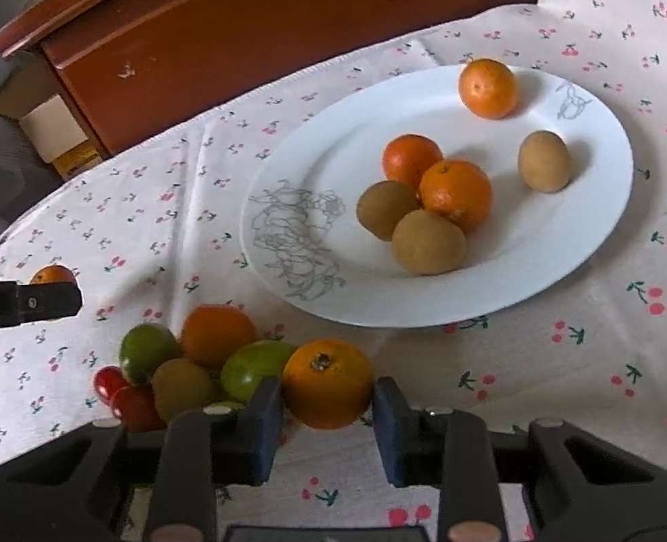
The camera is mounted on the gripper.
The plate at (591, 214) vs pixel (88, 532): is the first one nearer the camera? No.
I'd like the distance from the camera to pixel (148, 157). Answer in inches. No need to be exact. ~16 inches.
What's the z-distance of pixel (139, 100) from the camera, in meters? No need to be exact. ~0.41 meters.
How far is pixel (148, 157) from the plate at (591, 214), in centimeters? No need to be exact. ~35 centimeters.
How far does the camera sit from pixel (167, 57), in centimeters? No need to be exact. ~39 centimeters.
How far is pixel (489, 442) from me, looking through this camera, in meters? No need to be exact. ~0.08 meters.
